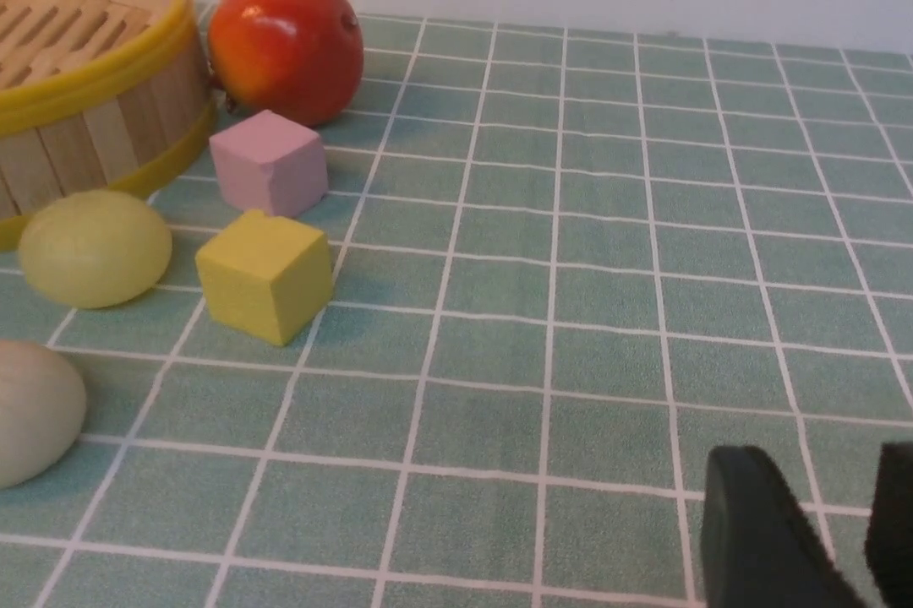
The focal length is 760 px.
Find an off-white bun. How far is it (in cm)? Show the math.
Position in the image: (10, 414)
Endpoints: (23, 341), (23, 480)
Span in pixels = 480 − 341 = 139 px
Physical span ≈ 4.5 cm
Distance from the camera = focal length × physical span ÷ span in pixels = 760 × 4.5 ÷ 139 = 24.6 cm
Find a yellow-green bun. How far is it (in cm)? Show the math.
Position in the image: (95, 247)
Endpoints: (74, 193), (117, 305)
Span in pixels = √((117 − 74)² + (305 − 193)²) = 120 px
Physical span ≈ 4.6 cm
Distance from the camera = focal length × physical span ÷ span in pixels = 760 × 4.6 ÷ 120 = 29.1 cm
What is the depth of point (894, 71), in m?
0.511
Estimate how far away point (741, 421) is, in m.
0.287
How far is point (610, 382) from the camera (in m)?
0.297
